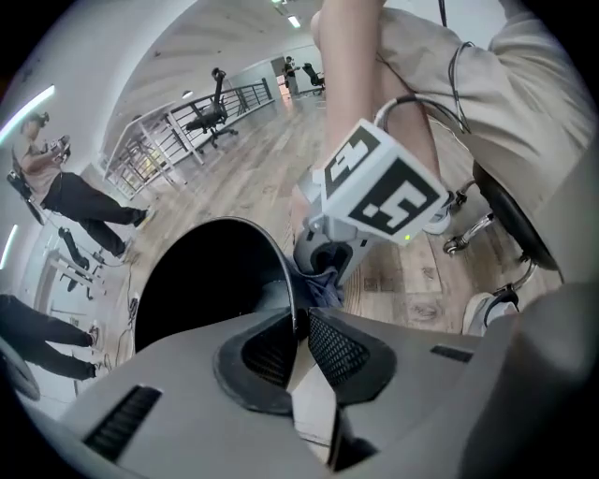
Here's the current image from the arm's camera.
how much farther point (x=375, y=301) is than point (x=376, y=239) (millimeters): 124
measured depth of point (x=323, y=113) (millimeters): 1224
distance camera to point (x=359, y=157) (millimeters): 78
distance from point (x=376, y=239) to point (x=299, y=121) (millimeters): 1612
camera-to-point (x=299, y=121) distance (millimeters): 1201
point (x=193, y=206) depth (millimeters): 776
